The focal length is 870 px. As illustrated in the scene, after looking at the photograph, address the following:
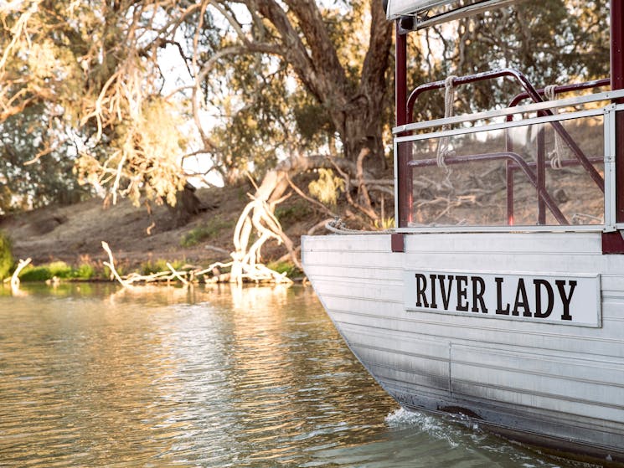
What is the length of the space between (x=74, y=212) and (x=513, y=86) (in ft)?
63.4

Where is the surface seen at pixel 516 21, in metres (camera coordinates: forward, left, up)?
(19.41, -4.57, 4.76)

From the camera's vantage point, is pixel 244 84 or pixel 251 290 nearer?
pixel 251 290

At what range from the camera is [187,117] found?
18422mm

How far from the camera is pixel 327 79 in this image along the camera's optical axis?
65.0ft

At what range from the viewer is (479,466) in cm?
486

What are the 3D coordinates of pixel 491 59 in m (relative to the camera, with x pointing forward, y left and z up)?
(20.02, -4.13, 4.02)

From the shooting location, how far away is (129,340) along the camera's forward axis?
10.1 metres

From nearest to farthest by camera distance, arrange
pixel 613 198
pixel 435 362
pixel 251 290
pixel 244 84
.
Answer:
pixel 613 198
pixel 435 362
pixel 251 290
pixel 244 84

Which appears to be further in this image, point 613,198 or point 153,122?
point 153,122

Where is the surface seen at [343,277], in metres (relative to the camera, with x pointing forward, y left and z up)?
(6.07, -0.22, -0.30)

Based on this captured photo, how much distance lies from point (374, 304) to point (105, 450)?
194 centimetres

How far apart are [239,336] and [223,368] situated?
2.14 m

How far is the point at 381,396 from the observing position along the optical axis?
673 cm

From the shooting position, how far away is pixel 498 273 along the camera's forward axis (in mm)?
4914

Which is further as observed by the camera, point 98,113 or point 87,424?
point 98,113

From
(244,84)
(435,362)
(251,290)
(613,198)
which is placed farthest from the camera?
(244,84)

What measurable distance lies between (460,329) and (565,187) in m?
1.04

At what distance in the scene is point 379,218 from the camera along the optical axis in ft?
63.5

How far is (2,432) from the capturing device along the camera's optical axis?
227 inches

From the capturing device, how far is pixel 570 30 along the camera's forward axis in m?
19.0

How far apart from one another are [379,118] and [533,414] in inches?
650

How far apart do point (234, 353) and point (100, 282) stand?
1271cm
